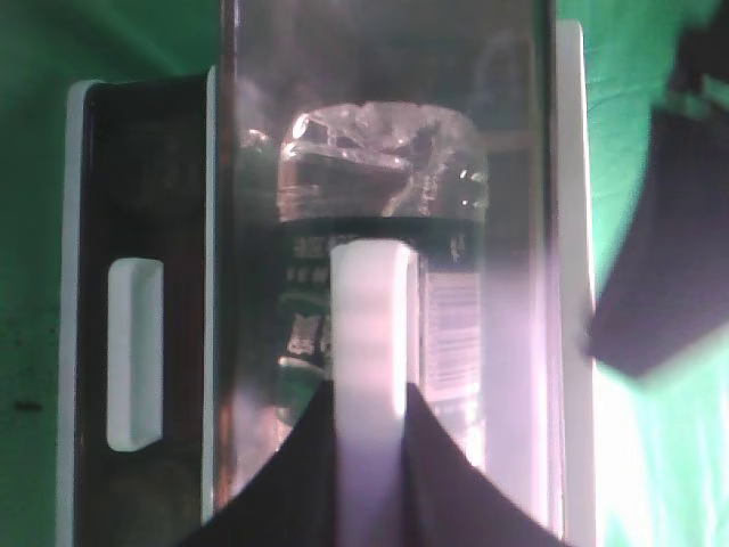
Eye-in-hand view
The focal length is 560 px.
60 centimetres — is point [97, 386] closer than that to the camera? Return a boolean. true
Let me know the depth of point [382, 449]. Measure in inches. 3.7 inches
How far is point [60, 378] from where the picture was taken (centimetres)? 31.7 centimetres
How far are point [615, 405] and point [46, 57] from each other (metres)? 0.477 metres
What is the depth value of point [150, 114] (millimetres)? 336 millimetres
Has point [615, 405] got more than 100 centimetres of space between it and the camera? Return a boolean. false
